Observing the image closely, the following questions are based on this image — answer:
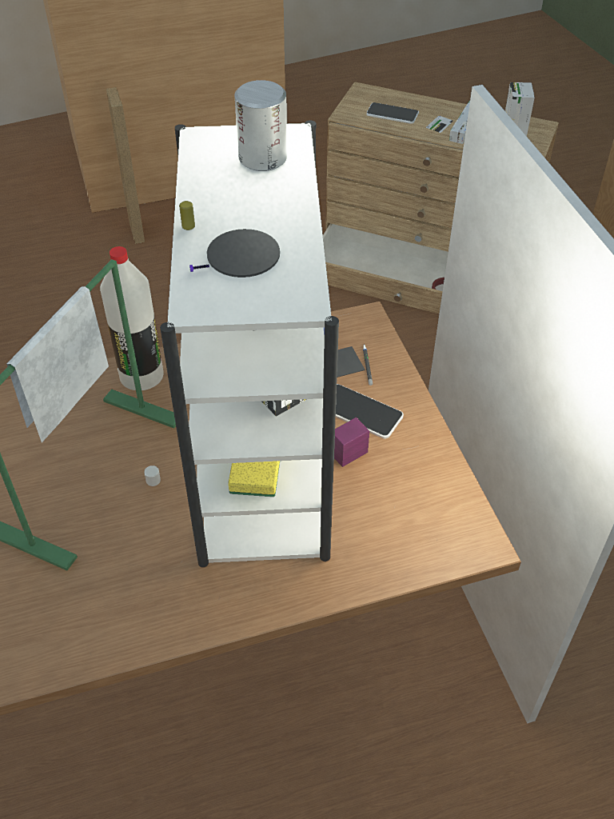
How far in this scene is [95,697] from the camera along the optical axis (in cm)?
219.0

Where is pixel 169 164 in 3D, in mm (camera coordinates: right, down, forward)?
(-505, -903, 3401)

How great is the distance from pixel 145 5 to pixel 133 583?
2141 mm

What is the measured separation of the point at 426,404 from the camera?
70.93 inches

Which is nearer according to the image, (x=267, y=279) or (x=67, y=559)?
(x=267, y=279)

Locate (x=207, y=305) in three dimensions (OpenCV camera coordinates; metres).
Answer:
(-0.127, -0.134, 1.182)

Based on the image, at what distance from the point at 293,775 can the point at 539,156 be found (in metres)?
1.41

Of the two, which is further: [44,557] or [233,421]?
[44,557]

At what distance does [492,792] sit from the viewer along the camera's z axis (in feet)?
6.70

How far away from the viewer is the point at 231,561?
156.1 cm

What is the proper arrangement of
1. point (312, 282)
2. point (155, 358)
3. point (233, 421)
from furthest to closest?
point (155, 358) → point (233, 421) → point (312, 282)

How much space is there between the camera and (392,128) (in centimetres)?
292.5

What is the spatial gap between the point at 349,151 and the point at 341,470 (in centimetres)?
161.8

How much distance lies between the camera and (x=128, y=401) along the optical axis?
1790mm

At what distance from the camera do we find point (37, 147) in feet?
12.29

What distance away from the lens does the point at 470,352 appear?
1.98 m

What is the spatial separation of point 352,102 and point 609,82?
1.66m
